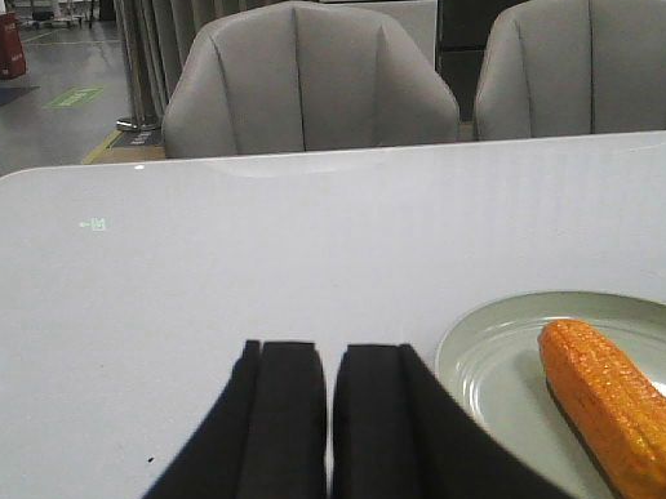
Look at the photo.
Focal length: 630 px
### Range to the point at <284, 253>?
22.8 inches

### Of the point at <242, 422> and the point at <362, 26>, which lies nearer to the camera?
The point at <242, 422>

### Say which is nearer to the lens: the point at <630, 350> or the point at <209, 441>.
The point at <209, 441>

